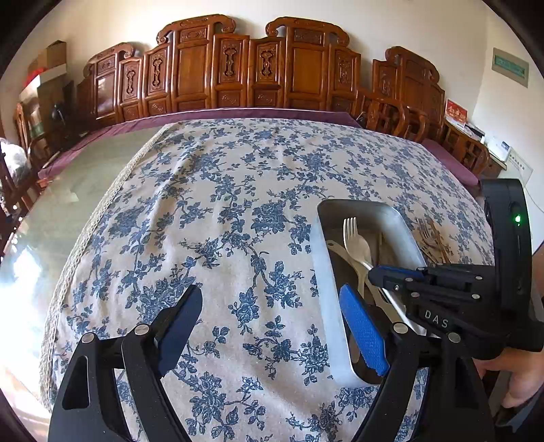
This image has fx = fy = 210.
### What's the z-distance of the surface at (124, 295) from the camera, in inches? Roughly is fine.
Its depth is about 8 inches.

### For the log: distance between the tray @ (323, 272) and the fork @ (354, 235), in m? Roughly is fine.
Approximately 0.07 meters.

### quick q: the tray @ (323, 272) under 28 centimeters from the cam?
Yes

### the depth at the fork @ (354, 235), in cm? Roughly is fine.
Close to 24 centimeters.

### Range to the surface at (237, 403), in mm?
139 millimeters or so.

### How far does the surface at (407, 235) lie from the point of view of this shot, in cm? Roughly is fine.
Its depth is about 23 centimeters.

